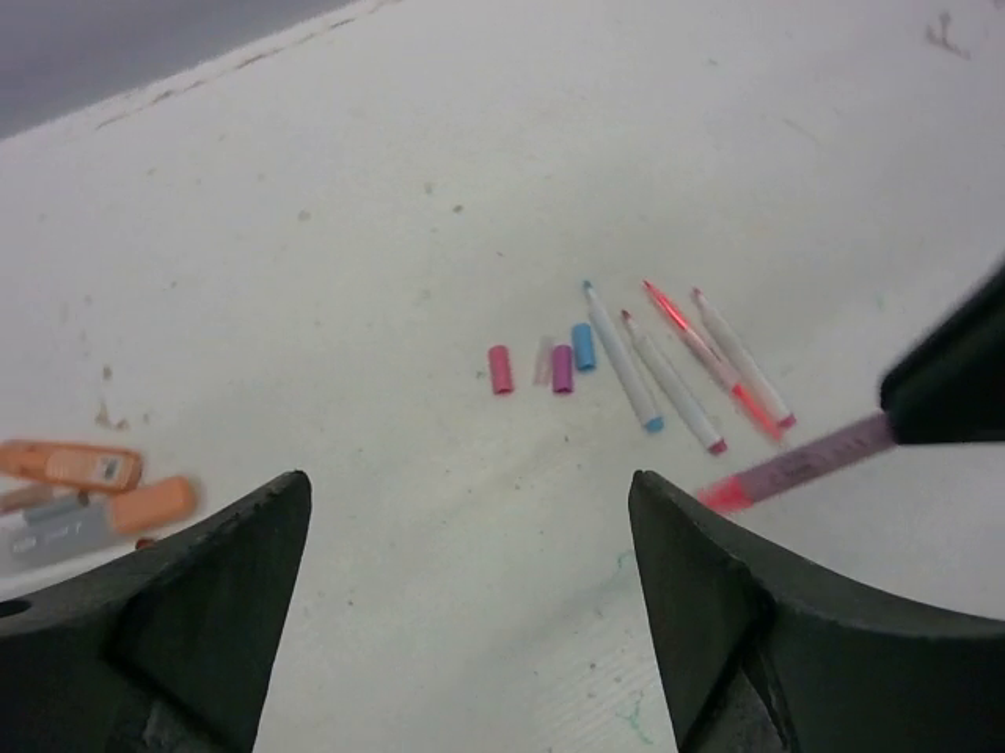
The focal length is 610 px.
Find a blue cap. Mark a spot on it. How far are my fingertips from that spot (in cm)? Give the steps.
Where the fingertips would meet: pixel (478, 482), depth ~ 14.8 cm
Blue cap: pixel (581, 333), depth ~ 40.6 cm
Ahead = object depth - fingertip depth = 40.6 - 14.8 = 25.8 cm
Right of the fingertips ~ 5.4 cm
Down from the fingertips ~ -5.6 cm
Distance = sqrt(ahead**2 + right**2 + down**2) = sqrt(25.8**2 + 5.4**2 + (-5.6)**2) = 26.9 cm
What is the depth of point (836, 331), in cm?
42.5
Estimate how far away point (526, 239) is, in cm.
43.3
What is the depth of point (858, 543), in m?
0.382
